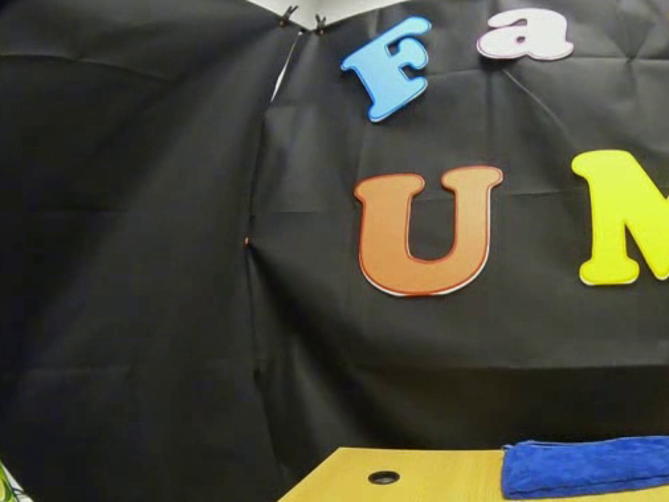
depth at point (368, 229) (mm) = 865
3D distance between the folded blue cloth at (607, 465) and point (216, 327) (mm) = 769
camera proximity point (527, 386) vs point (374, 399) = point (527, 386)
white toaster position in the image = White toaster not visible.
